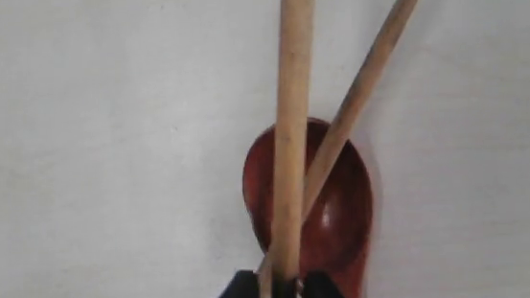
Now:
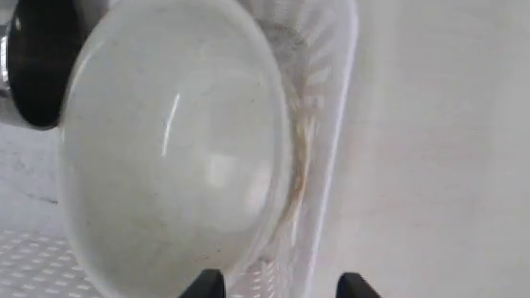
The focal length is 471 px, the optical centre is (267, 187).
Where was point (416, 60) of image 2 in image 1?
out of view
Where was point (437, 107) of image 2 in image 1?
out of view
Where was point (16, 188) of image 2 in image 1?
out of view
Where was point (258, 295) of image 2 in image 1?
out of view
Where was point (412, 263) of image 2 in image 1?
out of view
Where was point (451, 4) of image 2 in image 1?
out of view
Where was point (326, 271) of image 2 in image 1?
out of view
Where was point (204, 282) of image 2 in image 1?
on the gripper
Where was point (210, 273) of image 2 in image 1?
on the gripper
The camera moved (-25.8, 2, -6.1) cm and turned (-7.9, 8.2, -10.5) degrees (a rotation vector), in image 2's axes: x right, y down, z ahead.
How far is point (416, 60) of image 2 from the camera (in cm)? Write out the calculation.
Same point in image 1: out of view, so can't triangulate
Depth: about 22.7 cm
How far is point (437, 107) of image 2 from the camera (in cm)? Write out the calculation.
Same point in image 1: out of view, so can't triangulate
Depth: about 23.1 cm
